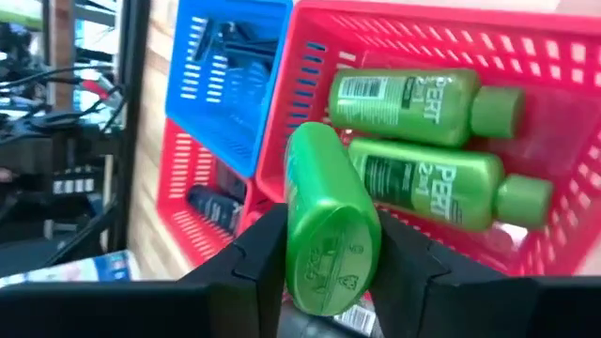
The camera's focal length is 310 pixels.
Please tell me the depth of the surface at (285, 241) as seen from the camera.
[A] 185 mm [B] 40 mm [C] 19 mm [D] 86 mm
[D] 86 mm
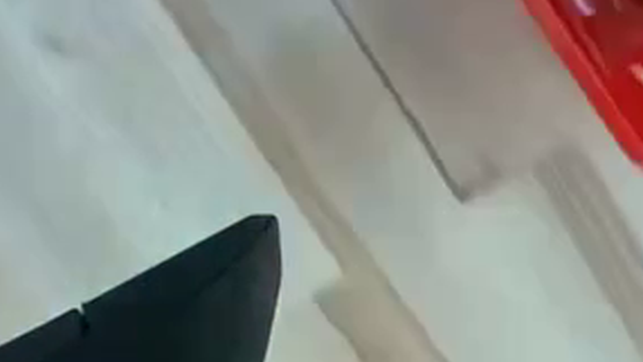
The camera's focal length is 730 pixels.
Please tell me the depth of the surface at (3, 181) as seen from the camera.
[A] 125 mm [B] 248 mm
[B] 248 mm
